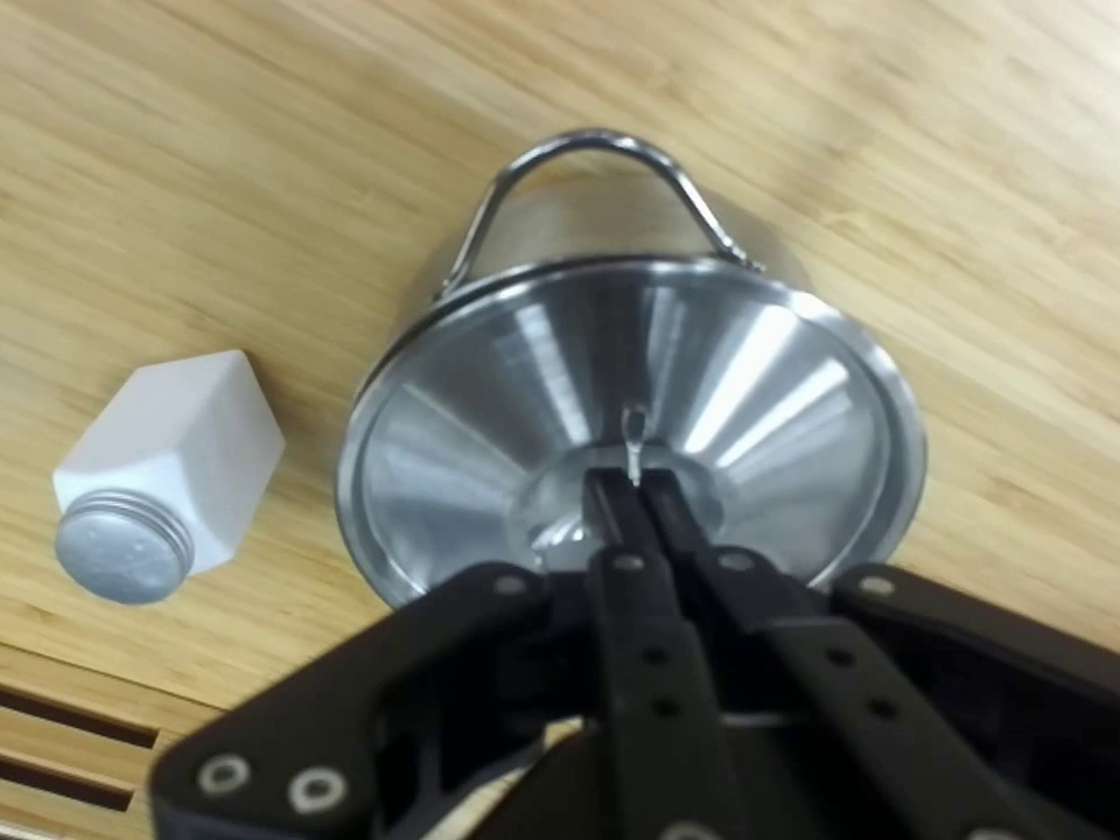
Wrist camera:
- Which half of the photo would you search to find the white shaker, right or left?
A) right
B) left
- B
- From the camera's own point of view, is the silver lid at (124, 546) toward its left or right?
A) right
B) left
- B
